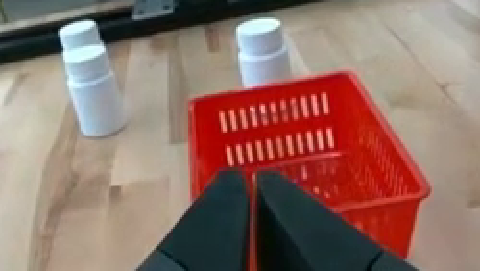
Would a gripper moving from the bottle cap at pixel [258, 33] to the white-capped bottle at pixel [87, 66] need to go rightward in the frame? Answer: no
Suppose the bottle cap at pixel [258, 33] gets packed so it sits right over the white-capped bottle at pixel [87, 66]. In the photo, does the bottle cap at pixel [258, 33] move right or left? Answer: left
